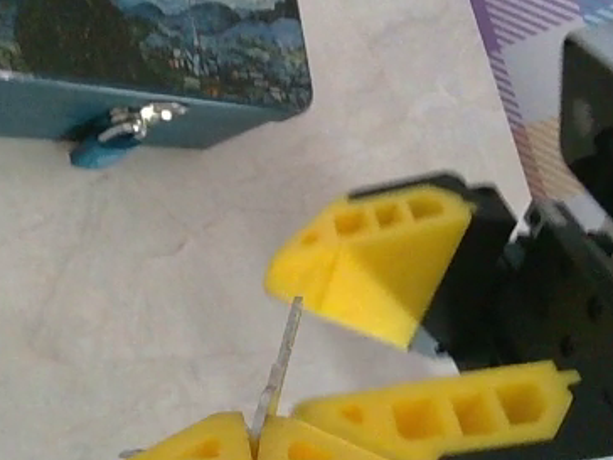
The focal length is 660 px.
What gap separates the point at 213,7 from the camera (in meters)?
0.28

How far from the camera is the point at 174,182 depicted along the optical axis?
0.35m

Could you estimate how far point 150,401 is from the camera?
31.4 centimetres

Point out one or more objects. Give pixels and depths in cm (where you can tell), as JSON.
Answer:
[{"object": "small silvery-blue fitting", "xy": [118, 130], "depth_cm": 28.0}, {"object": "key", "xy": [280, 363]}]

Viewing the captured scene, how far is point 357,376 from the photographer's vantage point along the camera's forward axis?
43.0 cm

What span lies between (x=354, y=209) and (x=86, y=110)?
12.2cm

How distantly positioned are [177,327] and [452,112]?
1.186ft

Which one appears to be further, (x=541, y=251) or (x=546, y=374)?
(x=541, y=251)

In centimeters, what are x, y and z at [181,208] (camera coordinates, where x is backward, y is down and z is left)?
(-34.8, -1.2, 6.7)

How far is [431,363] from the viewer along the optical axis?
495mm

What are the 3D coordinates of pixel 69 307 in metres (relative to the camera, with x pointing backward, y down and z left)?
(-0.291, 0.035, 0.106)

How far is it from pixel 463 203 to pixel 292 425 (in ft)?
0.44

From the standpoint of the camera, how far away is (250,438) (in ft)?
0.27

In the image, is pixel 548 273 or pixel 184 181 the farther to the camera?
pixel 184 181

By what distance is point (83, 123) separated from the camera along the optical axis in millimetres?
279

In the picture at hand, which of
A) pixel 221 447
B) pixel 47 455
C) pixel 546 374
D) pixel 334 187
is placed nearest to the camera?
pixel 221 447

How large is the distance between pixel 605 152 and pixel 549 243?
0.04m

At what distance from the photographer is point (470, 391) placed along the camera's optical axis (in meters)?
0.16
